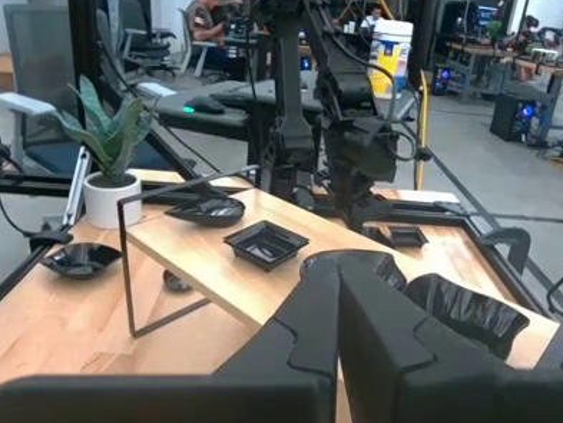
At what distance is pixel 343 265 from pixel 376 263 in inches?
12.78

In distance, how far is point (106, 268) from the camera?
689 mm

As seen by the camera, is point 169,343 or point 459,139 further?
point 459,139

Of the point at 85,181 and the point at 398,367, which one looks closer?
the point at 398,367

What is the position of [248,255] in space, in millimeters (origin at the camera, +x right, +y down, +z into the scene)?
(-31, 42, 441)

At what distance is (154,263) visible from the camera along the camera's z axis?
71.0 centimetres

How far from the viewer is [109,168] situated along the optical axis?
2.554 ft

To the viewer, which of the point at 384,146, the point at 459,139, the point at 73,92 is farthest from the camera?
the point at 459,139

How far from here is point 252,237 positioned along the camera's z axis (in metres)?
0.470

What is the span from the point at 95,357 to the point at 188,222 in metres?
0.185

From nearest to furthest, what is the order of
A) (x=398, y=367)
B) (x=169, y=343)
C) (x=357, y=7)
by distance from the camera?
(x=398, y=367) → (x=169, y=343) → (x=357, y=7)

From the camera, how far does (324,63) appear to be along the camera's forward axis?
0.684 m

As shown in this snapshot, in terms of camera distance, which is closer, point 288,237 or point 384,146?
point 288,237

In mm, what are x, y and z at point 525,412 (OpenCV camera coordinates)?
(20, 16, 37)

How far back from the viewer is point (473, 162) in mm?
3956

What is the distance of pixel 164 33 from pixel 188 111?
15.192 ft

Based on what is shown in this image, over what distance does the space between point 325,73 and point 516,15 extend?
16.418 ft

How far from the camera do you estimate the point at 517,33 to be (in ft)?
14.989

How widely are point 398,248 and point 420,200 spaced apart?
229mm

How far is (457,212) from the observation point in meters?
0.953

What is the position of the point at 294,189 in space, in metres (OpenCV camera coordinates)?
(0.024, -0.040, 0.867)

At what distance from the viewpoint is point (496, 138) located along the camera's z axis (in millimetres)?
4771

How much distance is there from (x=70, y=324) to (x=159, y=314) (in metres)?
0.105
